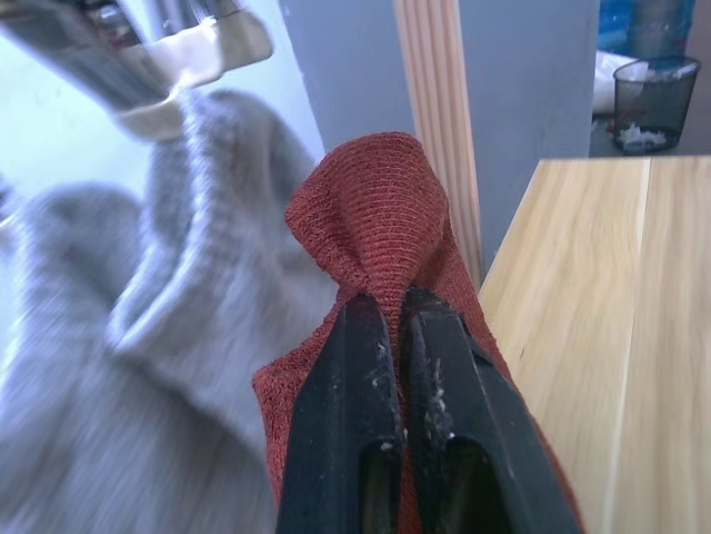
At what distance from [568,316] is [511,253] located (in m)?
0.081

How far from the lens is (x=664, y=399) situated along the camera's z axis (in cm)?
23.0

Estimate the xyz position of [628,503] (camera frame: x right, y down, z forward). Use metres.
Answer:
(0.126, 0.111, 0.197)

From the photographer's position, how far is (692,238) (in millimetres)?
309

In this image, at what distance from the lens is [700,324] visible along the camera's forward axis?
25.8 cm

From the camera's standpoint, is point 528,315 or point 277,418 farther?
point 528,315

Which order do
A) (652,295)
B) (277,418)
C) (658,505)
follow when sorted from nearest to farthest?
(277,418) → (658,505) → (652,295)

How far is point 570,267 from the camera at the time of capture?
323 millimetres

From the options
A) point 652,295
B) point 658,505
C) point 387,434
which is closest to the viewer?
point 387,434

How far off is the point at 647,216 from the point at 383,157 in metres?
0.330

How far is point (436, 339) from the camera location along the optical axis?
0.073m

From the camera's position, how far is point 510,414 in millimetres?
62

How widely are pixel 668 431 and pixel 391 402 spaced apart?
0.229 meters

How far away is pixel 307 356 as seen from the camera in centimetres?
10.4

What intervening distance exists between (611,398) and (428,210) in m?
0.206

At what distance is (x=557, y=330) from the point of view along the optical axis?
0.924 ft

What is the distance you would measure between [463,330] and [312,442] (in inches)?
1.23

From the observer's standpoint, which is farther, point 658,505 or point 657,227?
point 657,227

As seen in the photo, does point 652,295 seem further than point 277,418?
Yes

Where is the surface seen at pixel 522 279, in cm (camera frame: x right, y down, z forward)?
(12.6, 1.3, 32.7)

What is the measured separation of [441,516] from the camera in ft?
0.205

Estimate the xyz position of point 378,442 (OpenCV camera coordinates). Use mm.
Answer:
(3, 24, 58)

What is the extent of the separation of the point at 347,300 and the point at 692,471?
8.52 inches
